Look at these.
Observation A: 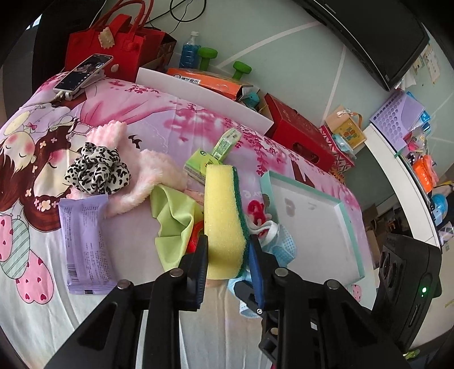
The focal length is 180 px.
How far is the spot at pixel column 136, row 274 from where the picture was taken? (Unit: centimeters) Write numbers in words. Fifteen centimetres.
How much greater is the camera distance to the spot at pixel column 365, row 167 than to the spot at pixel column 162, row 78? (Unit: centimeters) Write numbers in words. Sixty-five centimetres.
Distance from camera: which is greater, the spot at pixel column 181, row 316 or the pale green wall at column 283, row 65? The pale green wall at column 283, row 65.
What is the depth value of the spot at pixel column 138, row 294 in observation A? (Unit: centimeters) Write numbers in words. Seven centimetres.
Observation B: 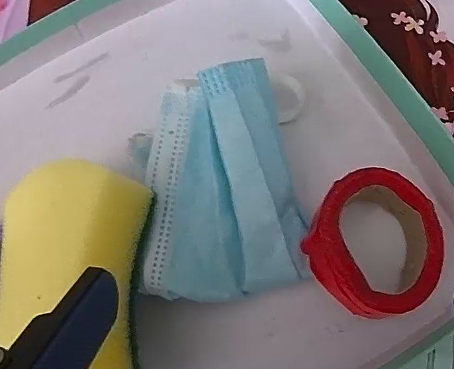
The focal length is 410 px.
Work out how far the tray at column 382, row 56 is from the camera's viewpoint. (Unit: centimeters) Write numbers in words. Seventeen centimetres.
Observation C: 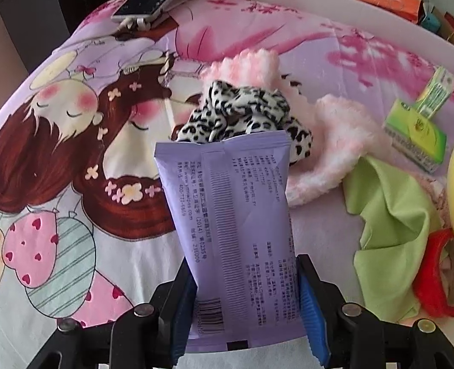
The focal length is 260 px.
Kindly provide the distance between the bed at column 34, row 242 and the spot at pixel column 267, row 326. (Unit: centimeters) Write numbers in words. Eighteen centimetres.
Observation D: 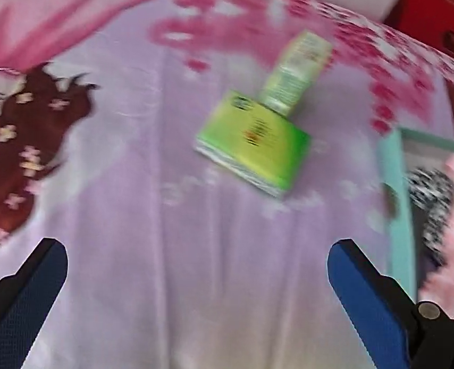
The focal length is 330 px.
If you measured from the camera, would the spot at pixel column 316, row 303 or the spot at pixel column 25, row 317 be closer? The spot at pixel column 25, row 317.
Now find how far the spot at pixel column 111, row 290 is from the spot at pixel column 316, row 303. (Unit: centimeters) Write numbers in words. Twelve centimetres.
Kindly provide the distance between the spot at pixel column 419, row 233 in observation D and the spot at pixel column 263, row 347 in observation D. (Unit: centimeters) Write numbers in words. Thirteen centimetres.
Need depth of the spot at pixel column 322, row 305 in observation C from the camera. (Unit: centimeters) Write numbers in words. Eight centimetres.
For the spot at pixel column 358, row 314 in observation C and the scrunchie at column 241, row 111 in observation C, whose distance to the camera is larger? The scrunchie at column 241, row 111 in observation C.
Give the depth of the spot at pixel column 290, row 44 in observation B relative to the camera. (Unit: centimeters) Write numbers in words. Twenty-one centimetres.
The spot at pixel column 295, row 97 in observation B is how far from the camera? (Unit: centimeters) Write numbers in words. Nineteen centimetres.
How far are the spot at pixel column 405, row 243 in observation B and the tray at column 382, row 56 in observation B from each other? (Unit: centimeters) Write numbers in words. Eight centimetres.
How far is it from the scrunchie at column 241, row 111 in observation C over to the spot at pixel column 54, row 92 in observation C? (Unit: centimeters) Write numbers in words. Twenty-one centimetres.
